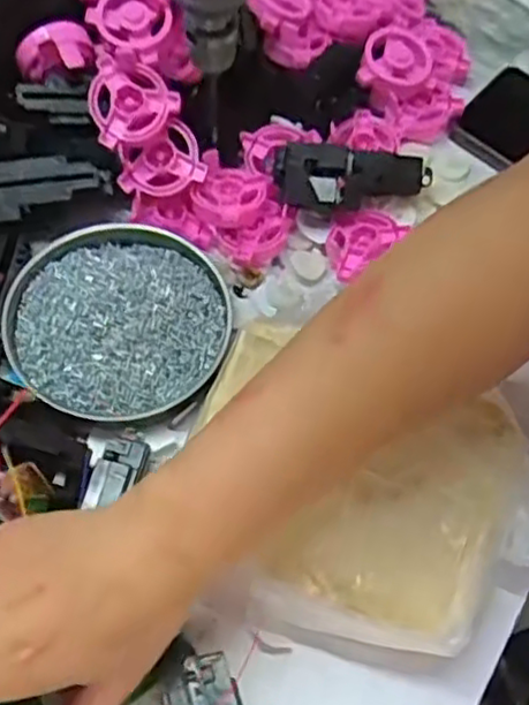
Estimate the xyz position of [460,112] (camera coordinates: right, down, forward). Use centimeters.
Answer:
(14.1, -16.6, 59.2)

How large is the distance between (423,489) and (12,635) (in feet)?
0.73

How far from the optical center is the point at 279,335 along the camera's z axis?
449 millimetres

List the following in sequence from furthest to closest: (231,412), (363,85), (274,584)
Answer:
(363,85) > (274,584) > (231,412)

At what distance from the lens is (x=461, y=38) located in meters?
0.64

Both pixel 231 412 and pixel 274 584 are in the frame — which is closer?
pixel 231 412

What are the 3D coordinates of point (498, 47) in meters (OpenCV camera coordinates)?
(0.176, -0.221, 0.629)

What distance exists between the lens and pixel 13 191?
501 millimetres

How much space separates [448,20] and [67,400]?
17.07 inches

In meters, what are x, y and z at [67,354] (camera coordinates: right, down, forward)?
(-0.117, 0.004, 0.459)

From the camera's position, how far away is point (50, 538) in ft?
1.07

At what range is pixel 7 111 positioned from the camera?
1.718ft

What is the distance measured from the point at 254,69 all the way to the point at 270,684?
397mm

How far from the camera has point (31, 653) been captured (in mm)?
294

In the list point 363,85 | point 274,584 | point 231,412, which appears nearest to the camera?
point 231,412

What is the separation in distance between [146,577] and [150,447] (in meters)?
0.14

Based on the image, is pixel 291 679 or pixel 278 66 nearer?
pixel 291 679

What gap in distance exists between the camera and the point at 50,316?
473 millimetres

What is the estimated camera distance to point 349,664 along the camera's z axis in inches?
15.33

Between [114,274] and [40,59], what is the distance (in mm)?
146

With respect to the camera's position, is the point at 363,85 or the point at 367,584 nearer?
the point at 367,584

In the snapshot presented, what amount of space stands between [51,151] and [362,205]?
0.679 feet

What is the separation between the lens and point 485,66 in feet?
2.06
